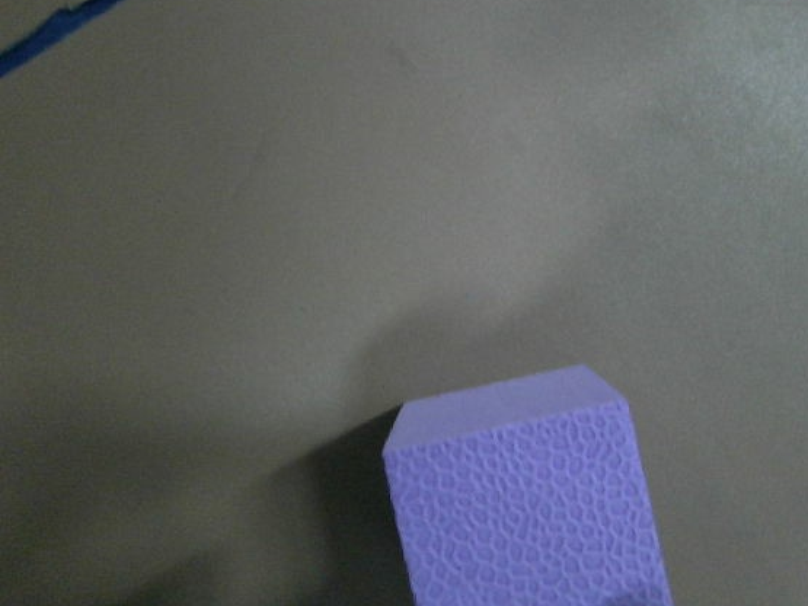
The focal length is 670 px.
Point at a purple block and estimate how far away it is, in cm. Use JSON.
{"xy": [516, 477], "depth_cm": 16.0}
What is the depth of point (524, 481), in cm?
16.0
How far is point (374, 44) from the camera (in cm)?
22.2
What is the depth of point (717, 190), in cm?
22.3
